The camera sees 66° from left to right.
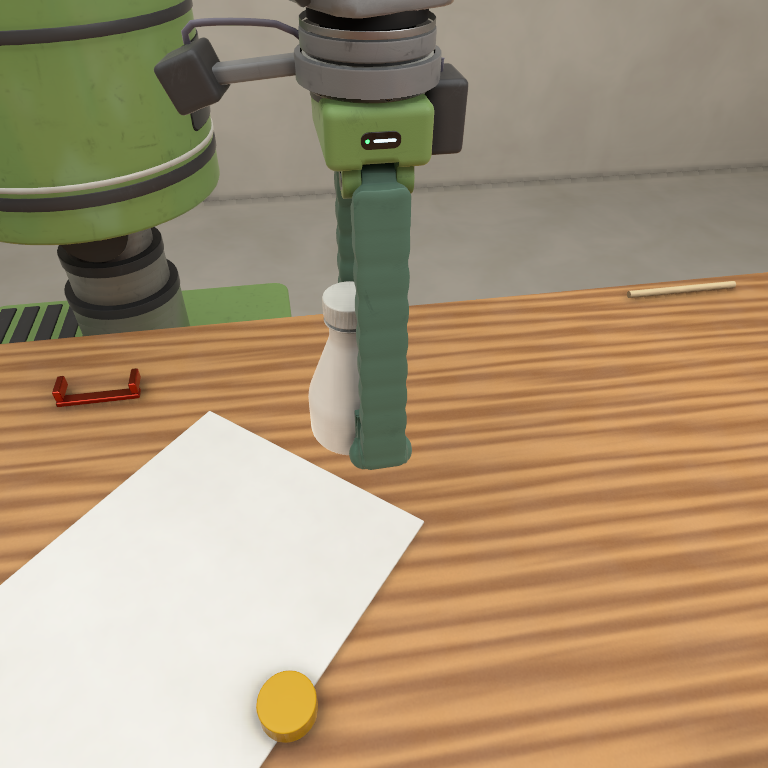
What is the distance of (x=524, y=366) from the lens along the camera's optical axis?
2.270ft

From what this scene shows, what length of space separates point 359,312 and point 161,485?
0.327 metres

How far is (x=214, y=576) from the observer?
481 mm

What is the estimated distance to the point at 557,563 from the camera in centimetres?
50.0

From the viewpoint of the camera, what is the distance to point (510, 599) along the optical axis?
1.559 feet

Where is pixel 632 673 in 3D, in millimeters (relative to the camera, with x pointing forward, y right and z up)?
(434, 183, -214)

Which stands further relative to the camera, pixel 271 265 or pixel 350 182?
pixel 271 265

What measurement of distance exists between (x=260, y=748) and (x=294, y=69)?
0.408m

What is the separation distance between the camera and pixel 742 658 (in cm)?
44.4

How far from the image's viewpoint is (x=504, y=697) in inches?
16.53

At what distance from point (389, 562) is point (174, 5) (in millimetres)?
615

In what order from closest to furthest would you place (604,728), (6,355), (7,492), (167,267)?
(604,728)
(7,492)
(6,355)
(167,267)

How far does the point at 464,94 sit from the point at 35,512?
1.633 feet

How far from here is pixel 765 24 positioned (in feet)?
8.592

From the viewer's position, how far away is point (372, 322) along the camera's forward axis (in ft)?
1.075

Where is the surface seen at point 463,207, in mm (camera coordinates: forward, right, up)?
(2680, 362, 804)

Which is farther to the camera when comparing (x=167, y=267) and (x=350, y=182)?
(x=167, y=267)

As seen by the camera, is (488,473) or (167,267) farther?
(167,267)

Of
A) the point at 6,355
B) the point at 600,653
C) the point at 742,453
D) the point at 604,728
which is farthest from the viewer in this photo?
the point at 6,355

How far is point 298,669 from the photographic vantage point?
0.428 m

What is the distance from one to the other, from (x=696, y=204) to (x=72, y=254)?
280.2cm

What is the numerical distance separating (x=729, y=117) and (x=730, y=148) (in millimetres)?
173

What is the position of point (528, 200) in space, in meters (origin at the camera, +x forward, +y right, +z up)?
(2.748, 0.675, 0.857)
